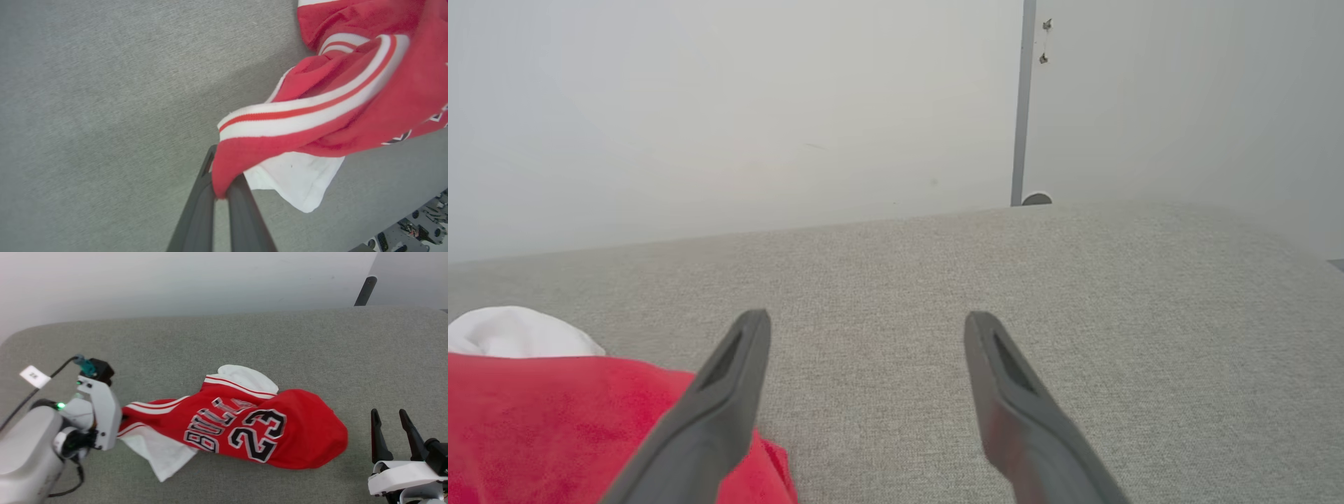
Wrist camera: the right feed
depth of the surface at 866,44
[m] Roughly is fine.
0.54 m
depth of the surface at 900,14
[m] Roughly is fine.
0.53 m
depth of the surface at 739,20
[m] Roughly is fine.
0.51 m
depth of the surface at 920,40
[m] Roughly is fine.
0.54 m
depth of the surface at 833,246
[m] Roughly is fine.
0.39 m
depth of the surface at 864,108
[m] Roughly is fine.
0.57 m
